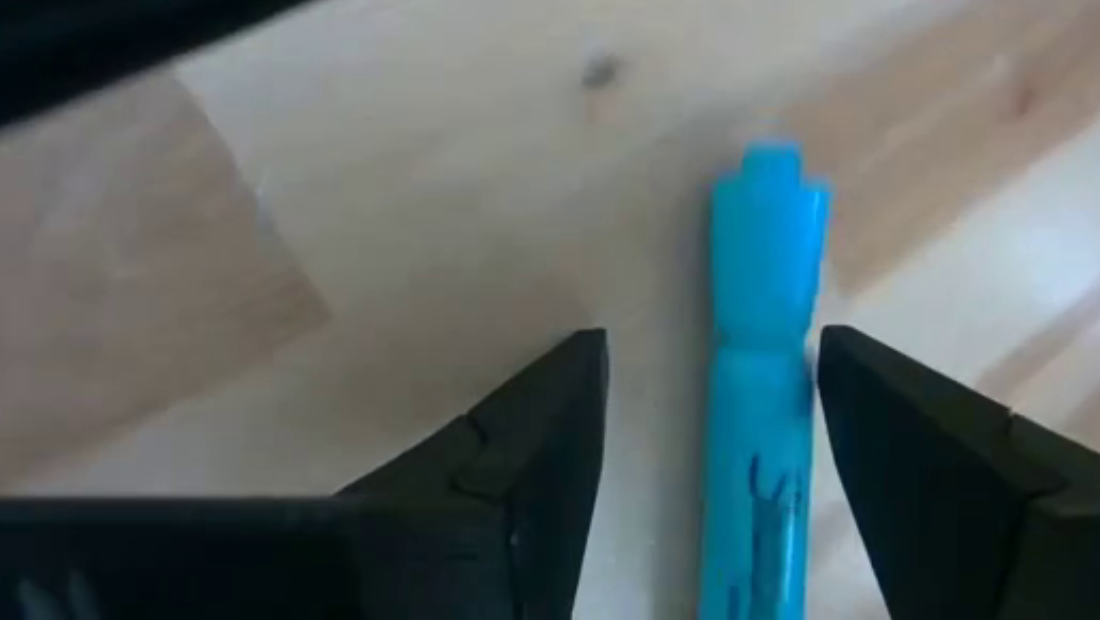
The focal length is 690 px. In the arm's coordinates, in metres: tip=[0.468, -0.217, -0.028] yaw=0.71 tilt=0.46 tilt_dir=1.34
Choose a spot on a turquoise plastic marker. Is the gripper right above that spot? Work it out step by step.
Turquoise plastic marker: at (763, 383)
Spot straight below the gripper: (717, 362)
Offset right in the picture ≈ -0.001 m
Offset up in the picture ≈ 0.001 m
Picture right, in the arm's axes = (cos(yaw), sin(yaw)) = (cos(0.71), sin(0.71)) = (0.758, 0.652)
Picture up, in the arm's axes = (-sin(yaw), cos(yaw)) = (-0.652, 0.758)
Move = offset right · picture right + offset up · picture up = -0.001 · (0.758, 0.652) + 0.001 · (-0.652, 0.758) = (-0.001, 0.000) m
Target = tip + move = (0.468, -0.217) + (-0.001, 0.000) = (0.467, -0.217) m
Distance to move = √((-0.001)² + 0.000²) = 0.001 m
Lined up (within 0.02 m)? 0.001 < 0.02, so yes
